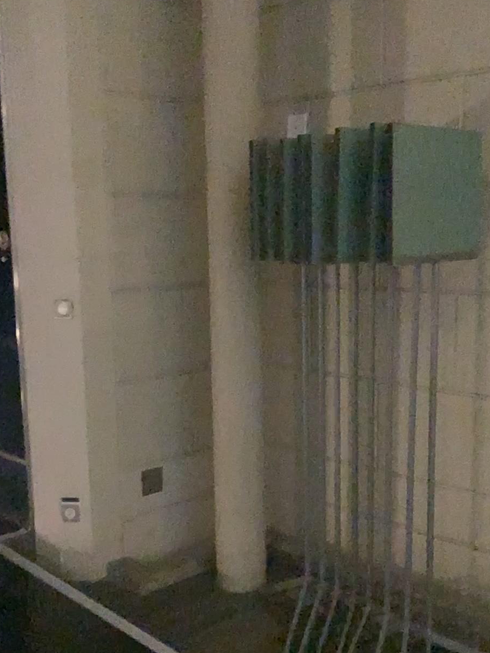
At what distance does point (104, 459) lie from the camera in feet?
12.3

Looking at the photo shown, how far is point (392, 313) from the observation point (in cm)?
354

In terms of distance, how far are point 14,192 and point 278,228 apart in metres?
1.31

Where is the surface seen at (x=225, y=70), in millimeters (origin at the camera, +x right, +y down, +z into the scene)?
(-71, -966, 3349)

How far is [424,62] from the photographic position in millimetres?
3379

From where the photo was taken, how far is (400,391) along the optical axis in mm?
3578

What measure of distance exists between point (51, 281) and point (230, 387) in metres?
0.87

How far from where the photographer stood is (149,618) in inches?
129

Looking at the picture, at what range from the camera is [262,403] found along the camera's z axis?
3.84m

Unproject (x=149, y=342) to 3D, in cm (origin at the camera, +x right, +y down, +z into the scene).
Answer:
(-43, 7, 387)

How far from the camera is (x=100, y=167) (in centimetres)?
361

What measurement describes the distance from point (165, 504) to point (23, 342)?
38.4 inches

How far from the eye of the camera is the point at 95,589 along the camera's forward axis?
11.4 ft

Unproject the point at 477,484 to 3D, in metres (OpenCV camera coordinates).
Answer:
(0.92, 0.63, 3.38)

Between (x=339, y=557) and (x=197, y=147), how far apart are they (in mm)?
1831

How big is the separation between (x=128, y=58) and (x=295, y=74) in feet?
2.39

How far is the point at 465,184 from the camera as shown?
9.21 feet

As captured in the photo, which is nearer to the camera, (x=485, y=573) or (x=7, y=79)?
(x=485, y=573)

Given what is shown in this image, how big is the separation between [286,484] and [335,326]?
2.38ft
